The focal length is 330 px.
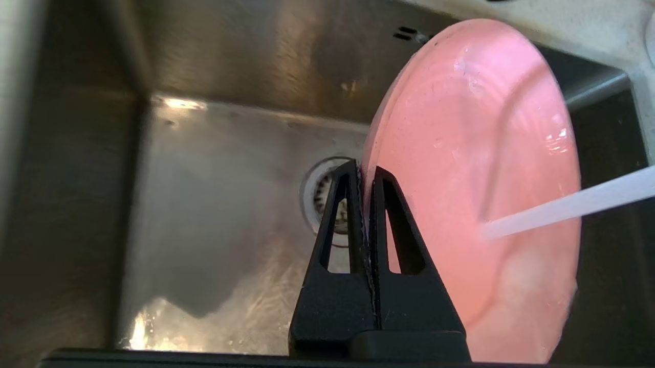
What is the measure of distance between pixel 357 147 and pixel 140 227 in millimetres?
276

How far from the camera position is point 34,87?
0.16 metres

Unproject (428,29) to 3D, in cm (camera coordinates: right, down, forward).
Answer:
(8.7, -14.1, 29.4)

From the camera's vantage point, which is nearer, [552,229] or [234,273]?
[552,229]

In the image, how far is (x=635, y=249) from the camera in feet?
1.13

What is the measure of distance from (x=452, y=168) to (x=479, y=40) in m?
0.07

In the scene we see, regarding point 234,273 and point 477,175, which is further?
point 234,273

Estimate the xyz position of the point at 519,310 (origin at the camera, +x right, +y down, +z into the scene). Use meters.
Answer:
(0.115, 0.073, 0.200)

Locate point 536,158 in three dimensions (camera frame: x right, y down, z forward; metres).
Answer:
(0.130, -0.019, 0.208)

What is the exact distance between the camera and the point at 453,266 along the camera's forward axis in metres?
0.19

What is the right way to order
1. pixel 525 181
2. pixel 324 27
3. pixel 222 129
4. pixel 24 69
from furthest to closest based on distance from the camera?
pixel 222 129, pixel 324 27, pixel 525 181, pixel 24 69

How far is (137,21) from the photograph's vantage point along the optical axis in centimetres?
25.4

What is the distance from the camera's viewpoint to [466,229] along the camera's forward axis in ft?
0.63

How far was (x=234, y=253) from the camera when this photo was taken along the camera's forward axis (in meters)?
0.36

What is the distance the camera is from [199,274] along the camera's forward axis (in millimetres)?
344

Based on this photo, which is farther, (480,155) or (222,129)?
(222,129)

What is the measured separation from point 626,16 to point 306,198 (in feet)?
1.40

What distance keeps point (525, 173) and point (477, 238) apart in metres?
0.05

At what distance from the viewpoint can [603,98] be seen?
0.38 m

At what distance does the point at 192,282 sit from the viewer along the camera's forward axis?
34.0cm

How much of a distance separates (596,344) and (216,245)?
1.415 ft

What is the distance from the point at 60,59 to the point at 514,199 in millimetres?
271

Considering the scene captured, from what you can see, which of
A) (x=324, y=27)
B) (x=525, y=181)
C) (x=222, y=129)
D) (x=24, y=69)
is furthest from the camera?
(x=222, y=129)
